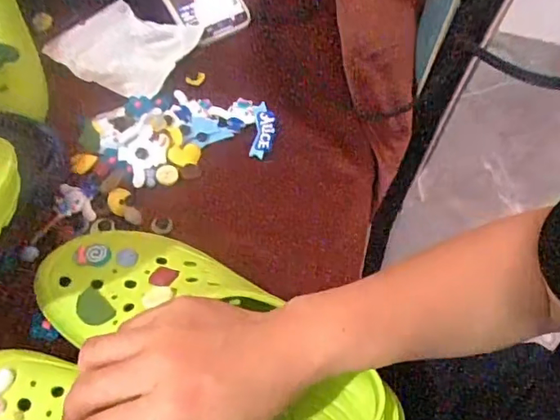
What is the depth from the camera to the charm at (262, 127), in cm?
52.4
